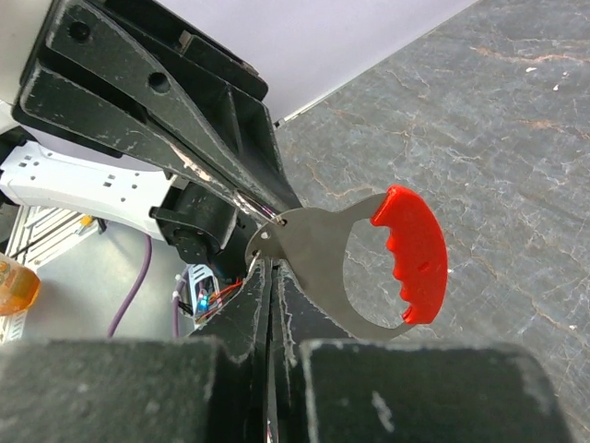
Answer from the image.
<question>Which is closest to the camera between point x=56, y=391 and point x=403, y=183?</question>
<answer>point x=56, y=391</answer>
<question>Between point x=489, y=221 and point x=102, y=277, which is further from where the shot was taken?</question>
<answer>point x=102, y=277</answer>
<question>camera to point x=486, y=247 distance pls</question>
<answer>0.393 m</answer>
<question>Tell me how far into the scene point x=34, y=159 sits, measured from the camera.</question>
<answer>0.430 m</answer>
<question>Using depth, how far is point x=102, y=277 from point x=486, y=247?</question>
<answer>0.561 m</answer>
<question>What's the depth of point x=501, y=331 in this frame?</question>
<answer>0.345 m</answer>
